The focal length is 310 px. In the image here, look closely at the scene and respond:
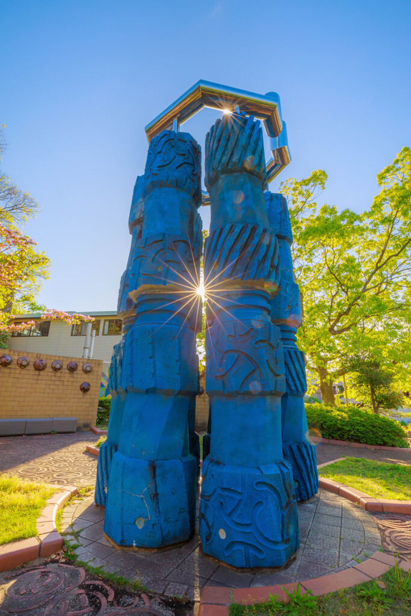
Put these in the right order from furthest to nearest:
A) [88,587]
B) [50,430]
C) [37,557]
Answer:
[50,430], [37,557], [88,587]

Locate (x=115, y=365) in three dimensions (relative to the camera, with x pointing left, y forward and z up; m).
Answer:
(0.84, 2.90, -0.54)

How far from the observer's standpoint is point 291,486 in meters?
2.06

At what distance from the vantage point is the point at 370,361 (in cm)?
1198

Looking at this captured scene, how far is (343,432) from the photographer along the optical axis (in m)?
8.28

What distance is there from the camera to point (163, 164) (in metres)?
2.83

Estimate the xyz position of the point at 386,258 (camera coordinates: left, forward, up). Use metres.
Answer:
(-6.33, 10.91, 1.74)

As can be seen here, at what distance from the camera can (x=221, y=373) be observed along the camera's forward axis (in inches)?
84.4

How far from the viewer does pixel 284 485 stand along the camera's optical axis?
6.56ft

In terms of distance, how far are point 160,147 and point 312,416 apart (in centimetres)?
834

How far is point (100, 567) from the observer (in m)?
1.83

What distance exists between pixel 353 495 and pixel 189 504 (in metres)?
2.05

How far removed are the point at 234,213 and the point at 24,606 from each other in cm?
266

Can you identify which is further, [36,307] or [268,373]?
[36,307]

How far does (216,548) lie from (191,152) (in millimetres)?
3165

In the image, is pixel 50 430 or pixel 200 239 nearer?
pixel 200 239

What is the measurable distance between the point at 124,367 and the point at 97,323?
17.8 meters

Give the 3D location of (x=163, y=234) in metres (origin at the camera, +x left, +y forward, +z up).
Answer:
(0.35, 2.57, 0.60)

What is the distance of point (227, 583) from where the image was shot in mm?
1688

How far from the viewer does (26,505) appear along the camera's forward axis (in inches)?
104

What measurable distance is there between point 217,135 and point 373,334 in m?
9.71

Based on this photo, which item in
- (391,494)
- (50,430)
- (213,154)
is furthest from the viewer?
(50,430)

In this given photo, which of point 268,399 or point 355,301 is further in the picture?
point 355,301
